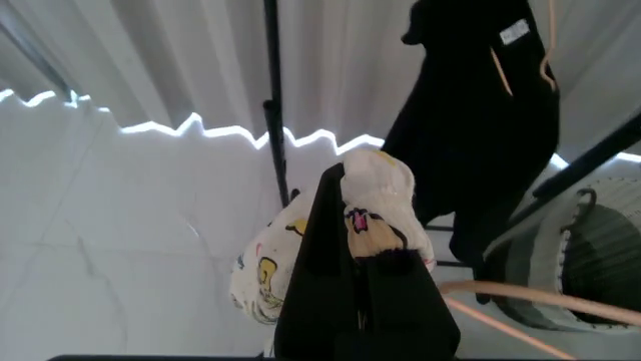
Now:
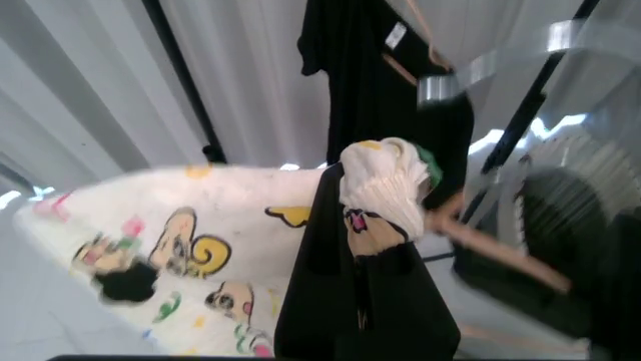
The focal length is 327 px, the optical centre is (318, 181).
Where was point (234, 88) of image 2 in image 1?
[296, 41]
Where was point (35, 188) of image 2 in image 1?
[72, 92]
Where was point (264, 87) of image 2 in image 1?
[327, 47]
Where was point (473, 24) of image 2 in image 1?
[570, 33]
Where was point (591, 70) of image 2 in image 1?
out of view
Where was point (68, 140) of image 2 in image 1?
[115, 54]
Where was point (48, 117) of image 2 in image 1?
[101, 25]
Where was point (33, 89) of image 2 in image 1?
out of view
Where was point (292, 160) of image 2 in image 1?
[332, 130]
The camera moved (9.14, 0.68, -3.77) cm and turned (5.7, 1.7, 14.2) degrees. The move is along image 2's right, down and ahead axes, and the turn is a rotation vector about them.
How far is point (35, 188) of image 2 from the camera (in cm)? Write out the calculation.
Match in image 1: (72, 92)
Lens distortion: small
Without the rotation = (72, 92) rotated by (-5.7, -1.7, -14.2) degrees = (49, 188)
Disparity in x = 49 - 35 = 14 px
Pixels from centre = 49 - 318 = -269 px
Depth = (focal length * move right - pixels from centre * move ahead) / disparity = (327 * 9.14 - (-269) * (-3.77)) / 14 = (2988.78 - 1014.13) / 14 = 1974.65 / 14 = 141.0 cm
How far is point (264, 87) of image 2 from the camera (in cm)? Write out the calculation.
Match in image 1: (327, 47)
Lens distortion: small
Without the rotation = (327, 47) rotated by (-5.7, -1.7, -14.2) degrees = (289, 86)
Disparity in x = 289 - 264 = 25 px
Pixels from centre = 289 - 318 = -29 px
Depth = (focal length * move right - pixels from centre * move ahead) / disparity = (327 * 9.14 - (-29) * (-3.77)) / 25 = (2988.78 - 109.33) / 25 = 2879.45 / 25 = 115.2 cm
